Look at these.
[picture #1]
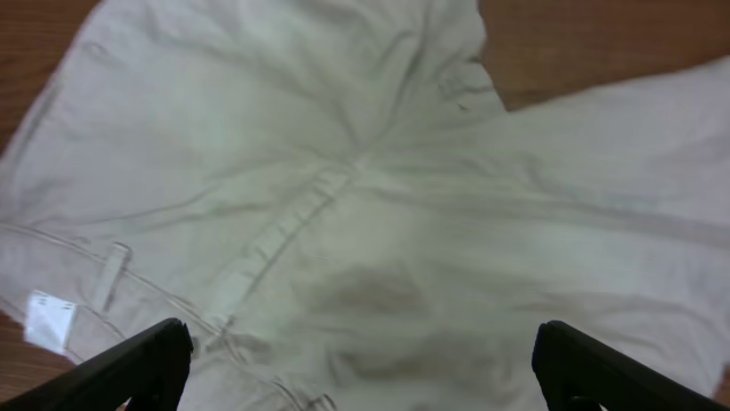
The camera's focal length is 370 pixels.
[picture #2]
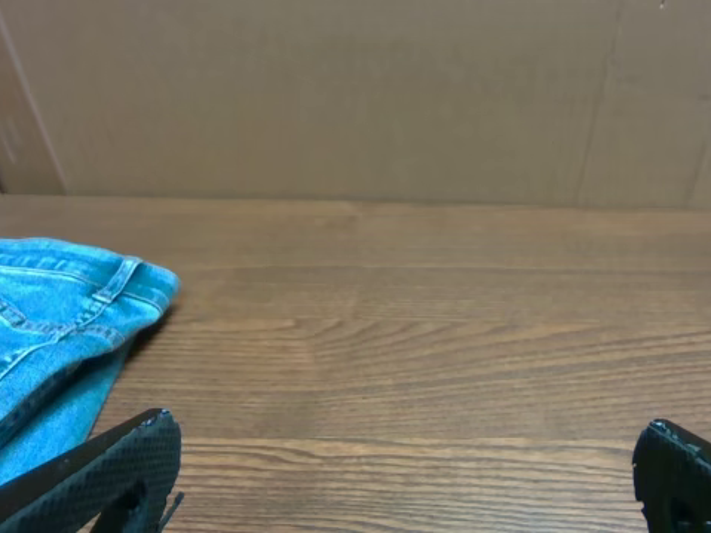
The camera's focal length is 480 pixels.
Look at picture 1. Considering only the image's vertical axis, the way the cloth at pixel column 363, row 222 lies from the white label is up.
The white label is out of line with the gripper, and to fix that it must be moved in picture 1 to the right.
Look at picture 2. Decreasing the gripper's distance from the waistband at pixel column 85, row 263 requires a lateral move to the left.
